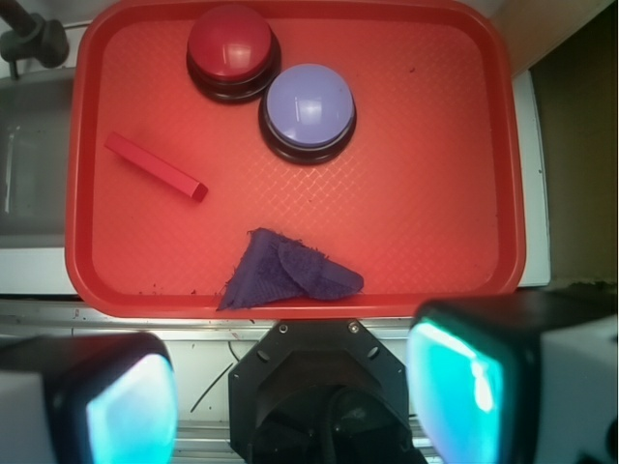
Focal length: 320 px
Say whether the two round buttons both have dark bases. Yes, both buttons have dark bases.
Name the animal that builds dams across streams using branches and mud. The beaver
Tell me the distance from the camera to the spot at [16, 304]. 0.279 m.
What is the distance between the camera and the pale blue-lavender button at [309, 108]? 0.253 m.
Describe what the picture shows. A red tray seen from above holds a red button, a lavender button, a narrow red block and a crumpled purple cloth, with a gripper at the bottom edge.
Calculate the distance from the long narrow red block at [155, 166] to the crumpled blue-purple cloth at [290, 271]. 0.141 m.
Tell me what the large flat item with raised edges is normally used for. It is a tray, normally used for holding or carrying things.
